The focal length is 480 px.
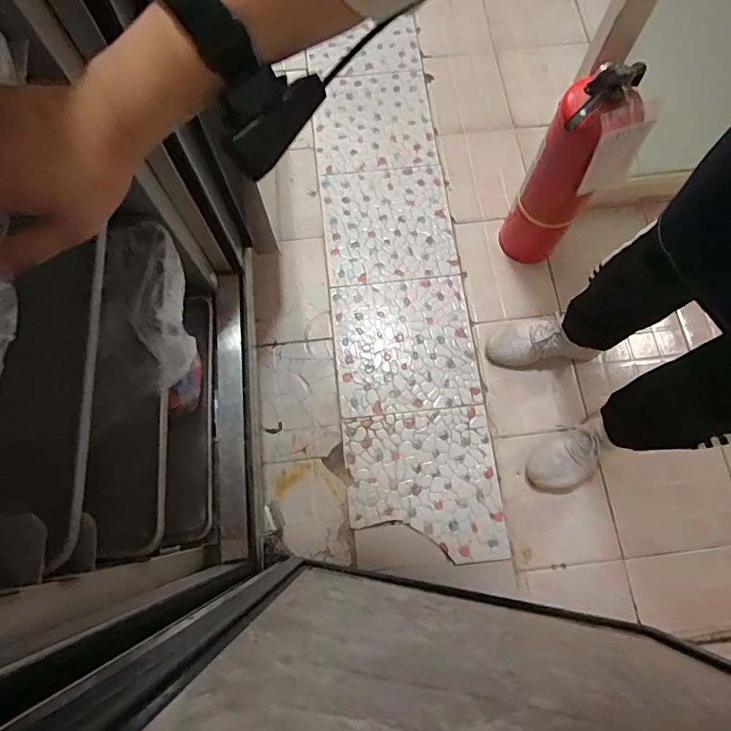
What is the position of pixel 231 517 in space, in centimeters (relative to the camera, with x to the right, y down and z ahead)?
(-20.7, 23.5, 74.7)

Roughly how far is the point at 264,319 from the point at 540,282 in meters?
0.619

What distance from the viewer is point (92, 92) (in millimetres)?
271

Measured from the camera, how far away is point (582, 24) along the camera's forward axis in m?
1.236

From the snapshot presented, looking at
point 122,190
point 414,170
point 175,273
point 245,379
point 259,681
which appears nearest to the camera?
point 259,681

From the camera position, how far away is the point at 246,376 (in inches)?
32.58

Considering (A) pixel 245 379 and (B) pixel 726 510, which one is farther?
(B) pixel 726 510

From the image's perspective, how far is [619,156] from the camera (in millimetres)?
759

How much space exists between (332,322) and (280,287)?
14.3 cm

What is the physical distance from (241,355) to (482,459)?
508mm

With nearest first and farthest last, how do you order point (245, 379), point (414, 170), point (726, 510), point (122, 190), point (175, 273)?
1. point (122, 190)
2. point (175, 273)
3. point (245, 379)
4. point (726, 510)
5. point (414, 170)

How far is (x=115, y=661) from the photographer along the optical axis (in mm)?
317

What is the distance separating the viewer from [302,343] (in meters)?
1.039

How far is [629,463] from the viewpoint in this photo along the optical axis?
37.42 inches

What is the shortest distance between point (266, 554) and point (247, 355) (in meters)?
0.333

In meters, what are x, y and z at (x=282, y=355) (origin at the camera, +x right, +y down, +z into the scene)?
(-0.176, -0.021, 1.027)

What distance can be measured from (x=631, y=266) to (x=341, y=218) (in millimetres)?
650

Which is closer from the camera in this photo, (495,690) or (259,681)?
(259,681)

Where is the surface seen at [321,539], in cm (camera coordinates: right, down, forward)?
(-8.5, 33.4, 92.7)

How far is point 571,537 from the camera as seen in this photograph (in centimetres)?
92.7

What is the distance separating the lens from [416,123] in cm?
118.9

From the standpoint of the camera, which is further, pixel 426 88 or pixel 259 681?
pixel 426 88

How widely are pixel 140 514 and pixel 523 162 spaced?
1093 millimetres
